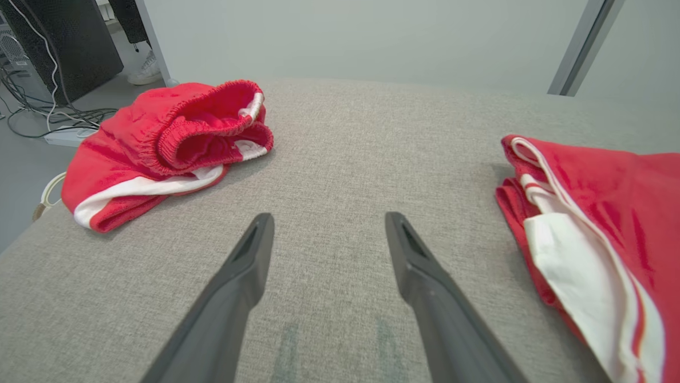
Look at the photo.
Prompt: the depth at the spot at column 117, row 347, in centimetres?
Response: Approx. 14 centimetres

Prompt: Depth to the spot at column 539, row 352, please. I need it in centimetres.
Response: Approx. 13 centimetres

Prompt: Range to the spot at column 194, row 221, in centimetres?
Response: Approx. 20 centimetres

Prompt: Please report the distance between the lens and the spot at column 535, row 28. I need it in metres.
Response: Approx. 0.56 metres

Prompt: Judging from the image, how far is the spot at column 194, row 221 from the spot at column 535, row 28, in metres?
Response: Approx. 0.71 metres

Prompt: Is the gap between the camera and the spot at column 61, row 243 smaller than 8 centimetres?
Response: No

